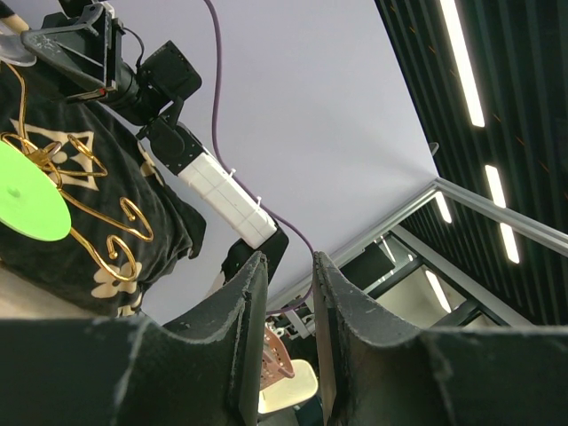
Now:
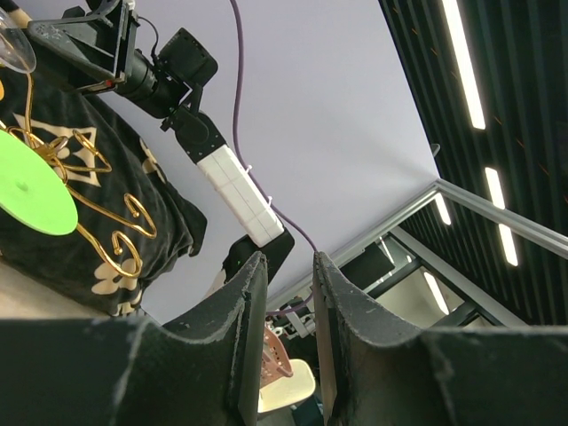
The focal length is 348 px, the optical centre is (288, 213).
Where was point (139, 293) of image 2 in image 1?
[139, 296]
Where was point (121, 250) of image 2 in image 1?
[116, 254]
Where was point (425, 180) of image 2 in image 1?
[424, 179]
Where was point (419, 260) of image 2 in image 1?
[420, 259]
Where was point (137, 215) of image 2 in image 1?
[133, 218]
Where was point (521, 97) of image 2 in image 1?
[520, 94]
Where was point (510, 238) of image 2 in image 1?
[511, 236]
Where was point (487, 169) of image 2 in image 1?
[487, 167]
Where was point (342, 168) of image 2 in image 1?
[340, 168]
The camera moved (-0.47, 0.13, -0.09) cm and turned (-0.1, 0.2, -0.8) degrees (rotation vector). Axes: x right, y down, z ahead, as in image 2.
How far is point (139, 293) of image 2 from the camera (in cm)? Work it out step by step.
Same point in image 1: (139, 296)
Lens distortion: small
Corrected for the turn = (139, 296) rotated by (0.1, -0.2, 0.8) degrees = (136, 293)
Shift in x = 136 - 139 = -3 px, too small to triangulate
Estimated depth ~ 77.9 cm
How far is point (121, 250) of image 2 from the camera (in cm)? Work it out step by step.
Same point in image 1: (116, 254)
Lens distortion: small
Corrected for the turn = (116, 254) rotated by (0.1, -0.2, 0.8) degrees = (114, 251)
Shift in x = 114 - 121 = -7 px, too small to triangulate
Estimated depth ~ 63.6 cm
